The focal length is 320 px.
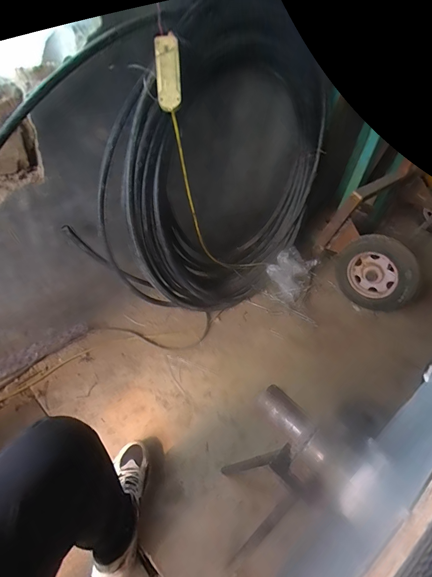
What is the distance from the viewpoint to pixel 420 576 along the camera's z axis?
22.3 centimetres

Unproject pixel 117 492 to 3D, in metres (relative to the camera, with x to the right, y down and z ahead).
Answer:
(-0.162, 0.336, 0.535)

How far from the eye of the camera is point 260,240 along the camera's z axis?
1.46 meters

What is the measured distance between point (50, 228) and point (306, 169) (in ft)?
3.56

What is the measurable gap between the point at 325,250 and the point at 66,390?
1.20 m

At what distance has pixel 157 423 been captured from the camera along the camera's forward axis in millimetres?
931

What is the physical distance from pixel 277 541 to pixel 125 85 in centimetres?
119.8

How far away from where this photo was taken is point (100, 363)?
102.5 centimetres

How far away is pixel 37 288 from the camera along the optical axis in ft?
2.99

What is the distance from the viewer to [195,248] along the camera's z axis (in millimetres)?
1163

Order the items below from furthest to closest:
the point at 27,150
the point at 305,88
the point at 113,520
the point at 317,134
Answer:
the point at 317,134 → the point at 305,88 → the point at 27,150 → the point at 113,520

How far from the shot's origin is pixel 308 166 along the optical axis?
1.44 metres

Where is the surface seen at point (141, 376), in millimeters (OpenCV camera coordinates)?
(-236, 277, 1025)

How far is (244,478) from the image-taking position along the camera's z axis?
33.49 inches

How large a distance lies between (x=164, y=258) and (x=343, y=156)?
4.169ft

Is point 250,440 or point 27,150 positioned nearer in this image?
point 27,150

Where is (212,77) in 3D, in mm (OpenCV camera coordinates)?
(-10, -608, 937)

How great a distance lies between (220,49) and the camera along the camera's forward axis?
898 millimetres

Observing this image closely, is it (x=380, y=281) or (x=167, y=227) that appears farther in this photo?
(x=380, y=281)

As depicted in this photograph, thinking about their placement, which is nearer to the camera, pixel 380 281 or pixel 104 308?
pixel 104 308

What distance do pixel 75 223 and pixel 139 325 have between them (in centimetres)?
41.3

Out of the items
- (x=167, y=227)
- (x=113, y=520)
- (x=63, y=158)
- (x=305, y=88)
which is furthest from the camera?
(x=305, y=88)

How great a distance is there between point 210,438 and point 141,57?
42.16 inches
